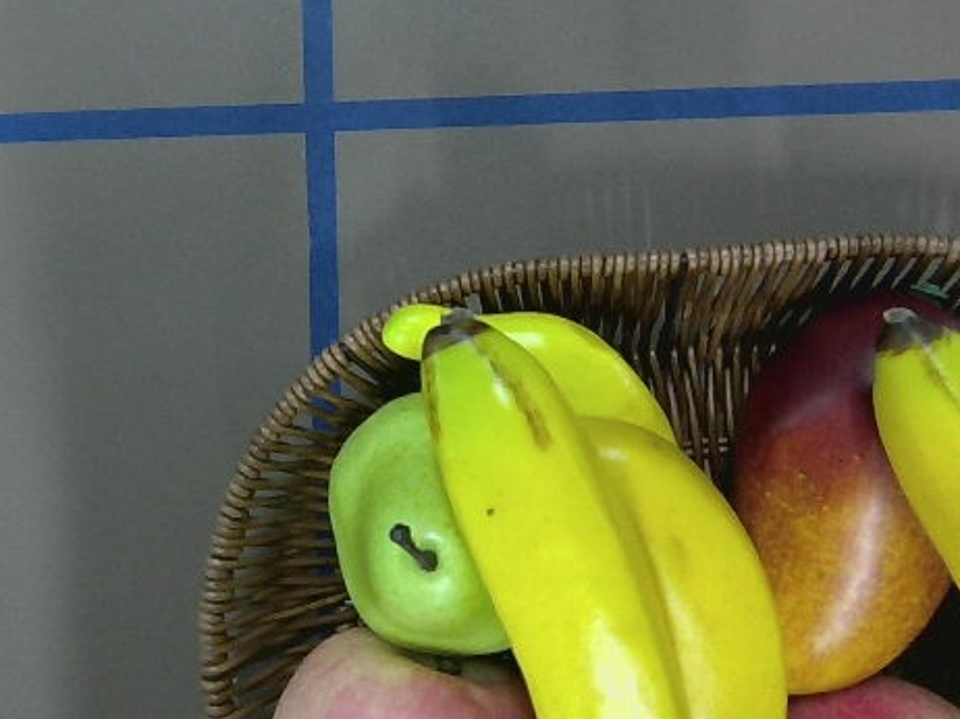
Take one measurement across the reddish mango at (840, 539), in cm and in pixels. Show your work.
True size ~ 9.6 cm
Endpoints: (807, 327), (862, 678)
Size in the image = sqrt((862 - 807)**2 + (678 - 327)**2) = 355 px
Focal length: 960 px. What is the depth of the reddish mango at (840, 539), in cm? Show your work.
Depth = focal length * true size / size in the image = 960 * 9.6 / 355 = 26.0 cm
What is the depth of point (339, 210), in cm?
32.7
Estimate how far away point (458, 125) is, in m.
0.324
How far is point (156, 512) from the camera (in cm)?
33.2
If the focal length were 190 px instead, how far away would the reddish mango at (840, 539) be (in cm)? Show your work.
Depth = focal length * true size / size in the image = 190 * 9.6 / 355 = 5.1 cm
